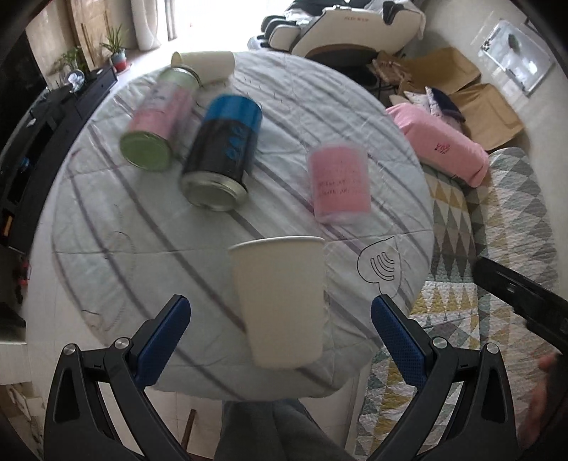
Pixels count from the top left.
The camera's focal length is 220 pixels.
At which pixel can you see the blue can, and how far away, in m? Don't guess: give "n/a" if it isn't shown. (223, 149), 0.17 meters
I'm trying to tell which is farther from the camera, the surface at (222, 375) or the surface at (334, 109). the surface at (334, 109)
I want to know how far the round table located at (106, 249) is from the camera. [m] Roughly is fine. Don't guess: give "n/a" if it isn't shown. 0.17 meters
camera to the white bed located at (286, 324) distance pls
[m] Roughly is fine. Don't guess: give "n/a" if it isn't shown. n/a
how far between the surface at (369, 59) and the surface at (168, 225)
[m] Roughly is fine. 1.99 meters
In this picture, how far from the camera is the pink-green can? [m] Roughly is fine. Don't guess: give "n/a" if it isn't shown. 0.17 meters
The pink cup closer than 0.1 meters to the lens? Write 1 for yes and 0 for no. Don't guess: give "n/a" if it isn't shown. 0
